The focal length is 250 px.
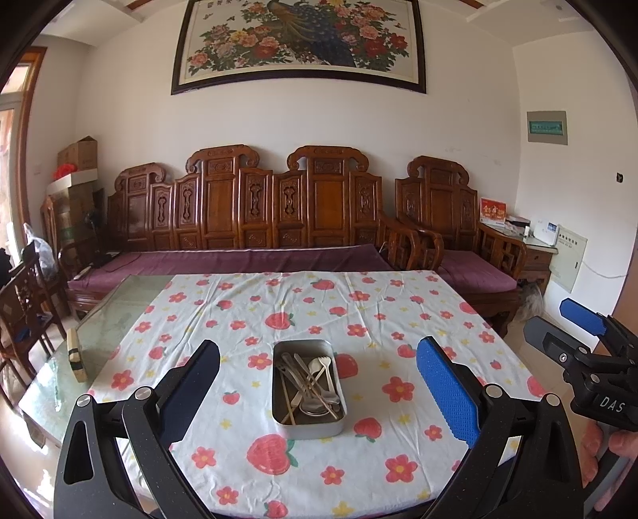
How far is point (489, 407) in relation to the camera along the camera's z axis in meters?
0.057

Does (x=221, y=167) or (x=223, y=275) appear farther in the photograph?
(x=221, y=167)

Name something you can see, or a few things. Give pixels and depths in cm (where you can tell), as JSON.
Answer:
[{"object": "rectangular metal tin", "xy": [281, 426], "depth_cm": 32.3}, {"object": "carved wooden bench", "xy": [255, 208], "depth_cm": 148.5}, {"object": "small block", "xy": [75, 357]}, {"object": "flowered tablecloth", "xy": [359, 311], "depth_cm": 70.6}, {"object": "dark chair", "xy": [24, 303]}]

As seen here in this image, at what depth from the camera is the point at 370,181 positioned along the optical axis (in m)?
1.489

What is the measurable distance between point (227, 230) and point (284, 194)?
43.4 cm

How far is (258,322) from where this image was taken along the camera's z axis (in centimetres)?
64.7

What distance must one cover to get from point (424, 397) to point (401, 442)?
0.120 m

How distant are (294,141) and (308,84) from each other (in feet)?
1.416

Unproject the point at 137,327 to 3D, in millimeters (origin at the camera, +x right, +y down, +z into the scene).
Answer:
(-537, 165, 570)

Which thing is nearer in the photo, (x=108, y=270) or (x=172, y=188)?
(x=108, y=270)

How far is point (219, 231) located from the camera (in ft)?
4.909

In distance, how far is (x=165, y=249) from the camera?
148.6cm

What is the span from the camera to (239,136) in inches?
54.24

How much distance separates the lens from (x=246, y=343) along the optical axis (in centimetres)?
56.9

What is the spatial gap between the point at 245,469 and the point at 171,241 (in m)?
1.591

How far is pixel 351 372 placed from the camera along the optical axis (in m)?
0.493

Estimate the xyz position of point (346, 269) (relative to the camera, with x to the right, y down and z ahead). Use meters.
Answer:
(0.141, -0.010, 1.235)
